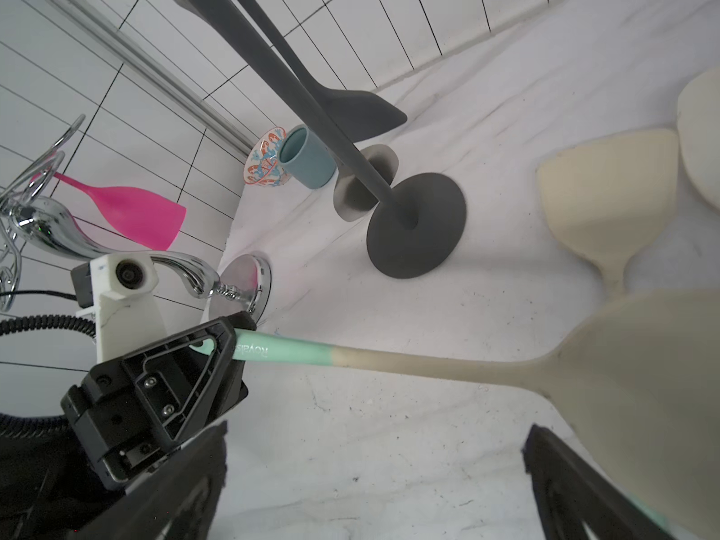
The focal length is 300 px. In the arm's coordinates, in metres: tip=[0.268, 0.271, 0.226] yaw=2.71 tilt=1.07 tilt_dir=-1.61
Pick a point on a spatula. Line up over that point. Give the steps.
Spatula: at (607, 182)
Going straight down, the gripper lands at: (526, 440)
Gap right in the picture ≈ 0.107 m
Gap up in the picture ≈ 0.178 m
Picture right, in the arm's axes = (cos(yaw), sin(yaw)) = (cos(2.71), sin(2.71)) = (-0.908, 0.418)
Picture up, in the arm's axes = (-sin(yaw), cos(yaw)) = (-0.418, -0.908)
Move = gap right × picture right + gap up × picture up = 0.107 × (-0.908, 0.418) + 0.178 × (-0.418, -0.908) = (-0.172, -0.117) m
New position = tip + move = (0.268, 0.271) + (-0.172, -0.117) = (0.096, 0.154) m
Distance to move = √((-0.172)² + (-0.117)²) = 0.208 m
Lined up to begin with (within 0.02 m)? 0.208 ≥ 0.02, so no
